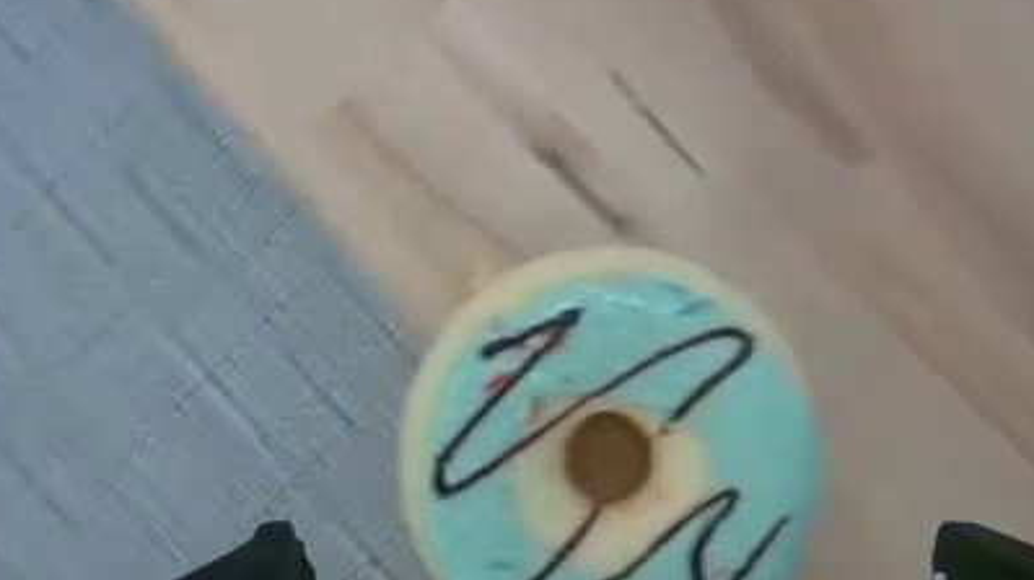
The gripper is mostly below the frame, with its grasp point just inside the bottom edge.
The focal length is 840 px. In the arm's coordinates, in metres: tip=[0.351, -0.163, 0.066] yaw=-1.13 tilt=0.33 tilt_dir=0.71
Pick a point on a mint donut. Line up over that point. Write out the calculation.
Mint donut: at (610, 462)
Where the gripper would land: (626, 496)
Gap right in the image ~ -0.004 m
Gap up in the image ~ 0.006 m
Image right, in the arm's axes = (cos(yaw), sin(yaw)) = (cos(-1.13), sin(-1.13)) = (0.427, -0.904)
Image up, in the arm's axes = (-sin(yaw), cos(yaw)) = (0.904, 0.427)
Move = gap right * image right + gap up * image up = -0.004 * (0.427, -0.904) + 0.006 * (0.904, 0.427) = (0.004, 0.006) m
Target = tip + move = (0.351, -0.163) + (0.004, 0.006) = (0.355, -0.157) m
Distance to move = sqrt(0.004**2 + 0.006**2) = 0.007 m
Lined up before moving (within 0.02 m)? 0.007 < 0.02, so yes
